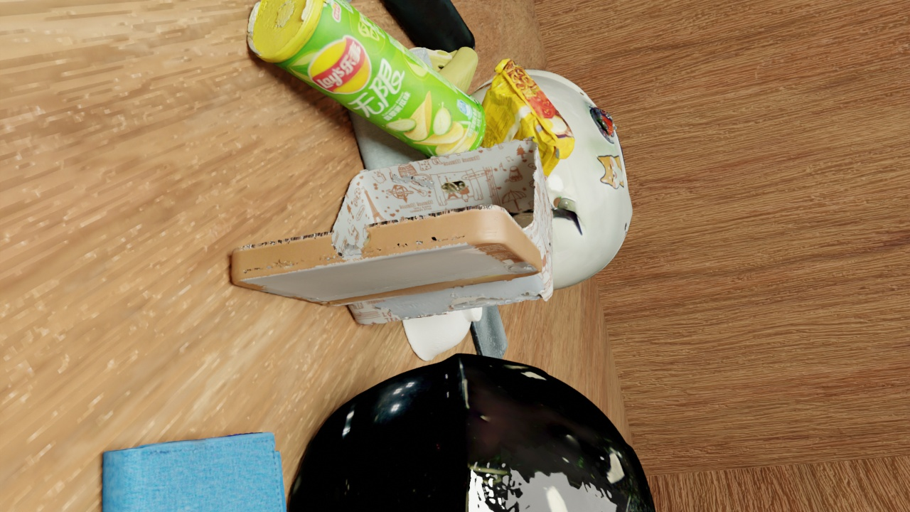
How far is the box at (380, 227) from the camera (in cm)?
49.6
